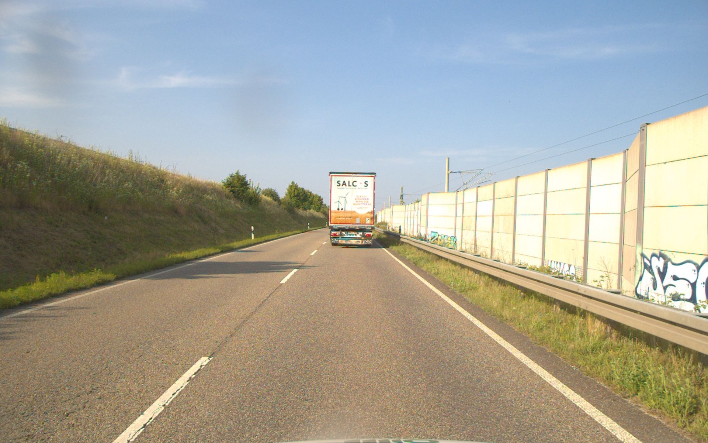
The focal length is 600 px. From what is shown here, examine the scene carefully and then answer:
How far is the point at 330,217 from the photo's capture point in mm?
32420

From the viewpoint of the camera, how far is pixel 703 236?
41.7 ft

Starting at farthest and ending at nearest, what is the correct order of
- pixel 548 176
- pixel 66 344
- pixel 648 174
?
pixel 548 176 → pixel 648 174 → pixel 66 344

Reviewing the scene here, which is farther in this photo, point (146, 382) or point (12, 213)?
point (12, 213)

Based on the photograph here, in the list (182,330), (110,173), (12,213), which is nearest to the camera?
(182,330)

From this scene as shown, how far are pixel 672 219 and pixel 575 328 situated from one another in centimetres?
765

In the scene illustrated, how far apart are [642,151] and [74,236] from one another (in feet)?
60.5

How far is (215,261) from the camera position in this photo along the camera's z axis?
2191 centimetres

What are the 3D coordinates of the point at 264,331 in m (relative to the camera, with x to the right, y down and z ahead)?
(-1.32, 1.50, 8.24)

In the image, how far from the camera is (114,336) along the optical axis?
25.7 feet

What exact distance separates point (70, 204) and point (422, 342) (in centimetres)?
1998

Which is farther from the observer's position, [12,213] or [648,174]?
[12,213]

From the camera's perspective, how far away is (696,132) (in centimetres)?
1308

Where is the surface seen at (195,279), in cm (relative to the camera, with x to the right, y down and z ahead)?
(-426, 151, 1539)

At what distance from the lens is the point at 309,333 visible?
8.23 metres

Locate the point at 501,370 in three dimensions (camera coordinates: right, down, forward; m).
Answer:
(1.49, 1.52, 6.26)

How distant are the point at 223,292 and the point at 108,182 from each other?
20.5 meters

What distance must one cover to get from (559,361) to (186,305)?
6.65 metres

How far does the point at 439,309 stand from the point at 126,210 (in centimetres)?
2325

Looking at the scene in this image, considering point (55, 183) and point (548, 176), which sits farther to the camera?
point (548, 176)

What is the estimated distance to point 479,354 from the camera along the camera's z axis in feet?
23.2

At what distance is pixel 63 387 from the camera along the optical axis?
214 inches

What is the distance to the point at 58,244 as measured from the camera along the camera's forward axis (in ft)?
63.0
